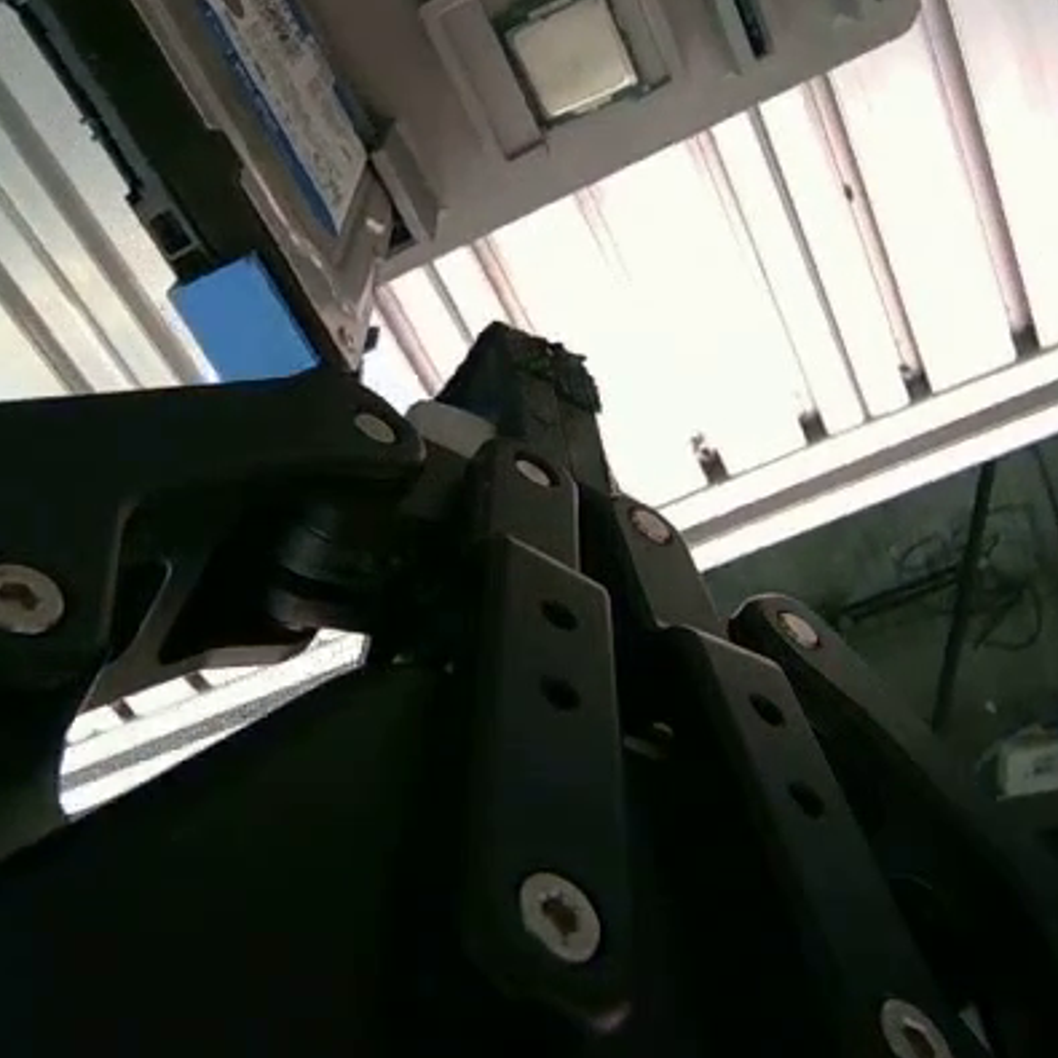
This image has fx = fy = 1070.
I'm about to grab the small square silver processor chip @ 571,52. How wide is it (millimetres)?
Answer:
32 mm
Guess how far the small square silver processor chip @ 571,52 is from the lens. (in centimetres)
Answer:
32 cm
